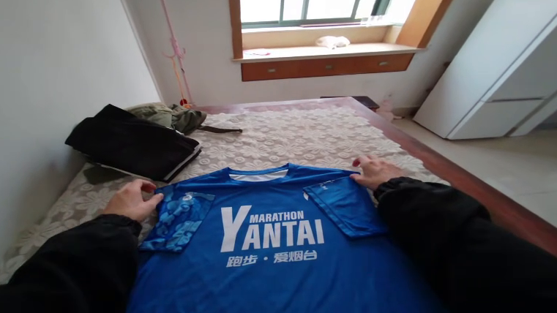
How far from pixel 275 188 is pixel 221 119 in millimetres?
476

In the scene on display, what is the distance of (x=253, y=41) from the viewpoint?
1.923 meters

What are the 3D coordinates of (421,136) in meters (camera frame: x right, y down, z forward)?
(1.408, -0.253, 2.577)

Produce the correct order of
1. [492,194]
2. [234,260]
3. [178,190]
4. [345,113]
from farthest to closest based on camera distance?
[345,113], [492,194], [178,190], [234,260]

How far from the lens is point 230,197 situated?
509 mm

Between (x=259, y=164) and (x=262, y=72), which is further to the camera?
(x=262, y=72)

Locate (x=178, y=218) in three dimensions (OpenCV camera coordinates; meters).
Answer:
(-0.210, 0.173, 0.442)

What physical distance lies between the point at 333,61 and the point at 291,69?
364 mm

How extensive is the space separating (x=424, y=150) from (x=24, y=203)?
105.0 cm

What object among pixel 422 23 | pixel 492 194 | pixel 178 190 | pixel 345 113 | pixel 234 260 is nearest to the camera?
pixel 234 260

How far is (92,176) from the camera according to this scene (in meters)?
0.535

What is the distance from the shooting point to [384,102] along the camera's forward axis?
2.545 m

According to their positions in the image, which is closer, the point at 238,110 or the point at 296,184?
the point at 296,184

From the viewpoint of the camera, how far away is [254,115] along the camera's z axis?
0.899 meters

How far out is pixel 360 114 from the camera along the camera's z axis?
961mm

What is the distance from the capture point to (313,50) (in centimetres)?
207.5

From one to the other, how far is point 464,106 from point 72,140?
2582mm

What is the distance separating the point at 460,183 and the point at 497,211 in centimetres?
10.4

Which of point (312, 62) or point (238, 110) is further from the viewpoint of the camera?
point (312, 62)

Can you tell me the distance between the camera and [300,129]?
821 mm

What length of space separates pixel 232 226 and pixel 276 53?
199.9 centimetres

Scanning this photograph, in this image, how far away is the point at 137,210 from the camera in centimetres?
37.0

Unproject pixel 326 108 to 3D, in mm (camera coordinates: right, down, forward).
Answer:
(187, -255, 994)
